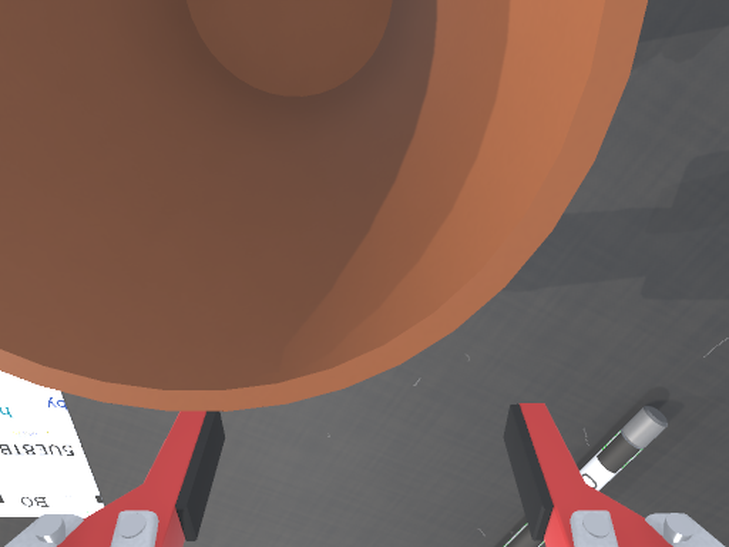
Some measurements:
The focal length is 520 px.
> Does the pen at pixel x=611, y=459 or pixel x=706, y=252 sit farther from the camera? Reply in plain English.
The pen at pixel x=611, y=459 is the farther one.
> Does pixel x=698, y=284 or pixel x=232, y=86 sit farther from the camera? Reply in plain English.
Pixel x=698, y=284 is the farther one.
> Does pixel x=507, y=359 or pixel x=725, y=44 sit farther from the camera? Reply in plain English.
Pixel x=507, y=359 is the farther one.
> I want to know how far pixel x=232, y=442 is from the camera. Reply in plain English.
The camera is 19.7 centimetres from pixel x=232, y=442.
